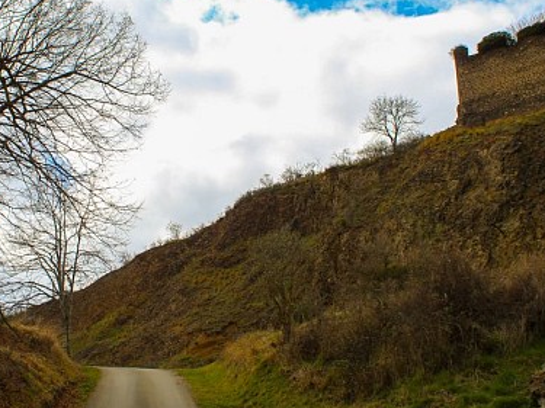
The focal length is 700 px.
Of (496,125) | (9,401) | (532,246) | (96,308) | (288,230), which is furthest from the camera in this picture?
(96,308)

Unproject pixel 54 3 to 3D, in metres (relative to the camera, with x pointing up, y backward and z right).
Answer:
(4.16, -14.04, -4.52)

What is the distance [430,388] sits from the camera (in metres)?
15.4

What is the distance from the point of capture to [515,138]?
3170 cm

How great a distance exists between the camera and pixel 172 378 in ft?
84.6

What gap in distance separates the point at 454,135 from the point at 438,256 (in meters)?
18.8

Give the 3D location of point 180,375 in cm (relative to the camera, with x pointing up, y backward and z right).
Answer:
(-665, -2718, -358)

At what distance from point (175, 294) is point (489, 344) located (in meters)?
31.8

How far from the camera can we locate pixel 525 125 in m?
32.0

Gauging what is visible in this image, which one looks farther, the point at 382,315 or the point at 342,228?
the point at 342,228

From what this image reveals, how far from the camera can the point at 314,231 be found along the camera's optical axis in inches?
1680

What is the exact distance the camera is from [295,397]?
18.0 m

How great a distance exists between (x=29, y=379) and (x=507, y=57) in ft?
92.4

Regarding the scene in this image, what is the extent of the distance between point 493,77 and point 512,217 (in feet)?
32.0

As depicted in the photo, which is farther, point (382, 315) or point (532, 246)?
point (532, 246)

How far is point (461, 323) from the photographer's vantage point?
16729 mm

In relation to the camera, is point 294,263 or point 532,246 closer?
point 532,246

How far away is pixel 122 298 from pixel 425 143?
83.8 ft

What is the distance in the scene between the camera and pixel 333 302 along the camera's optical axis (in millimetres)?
27294

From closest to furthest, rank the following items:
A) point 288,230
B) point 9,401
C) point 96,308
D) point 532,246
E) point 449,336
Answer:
point 9,401, point 449,336, point 532,246, point 288,230, point 96,308

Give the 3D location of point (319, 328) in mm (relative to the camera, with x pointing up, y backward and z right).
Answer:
(-3549, -20287, 1283)

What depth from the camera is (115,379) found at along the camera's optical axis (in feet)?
78.8

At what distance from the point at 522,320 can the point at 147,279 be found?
38166mm
